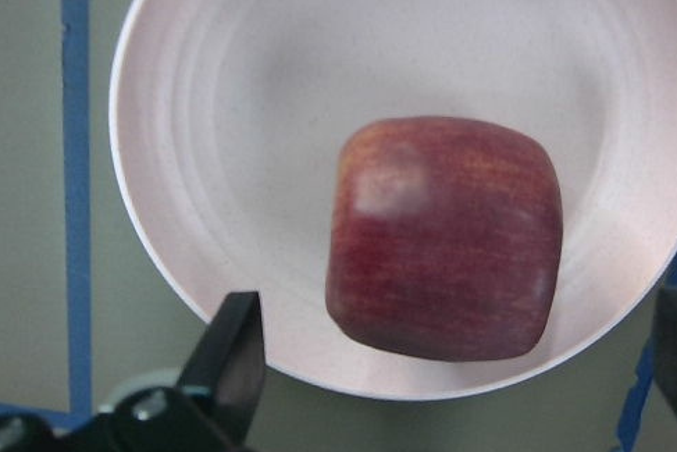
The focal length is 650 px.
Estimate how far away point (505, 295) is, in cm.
17.0
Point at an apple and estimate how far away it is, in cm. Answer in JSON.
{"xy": [445, 241], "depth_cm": 16.9}
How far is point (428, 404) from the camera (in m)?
0.280
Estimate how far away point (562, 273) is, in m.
0.244
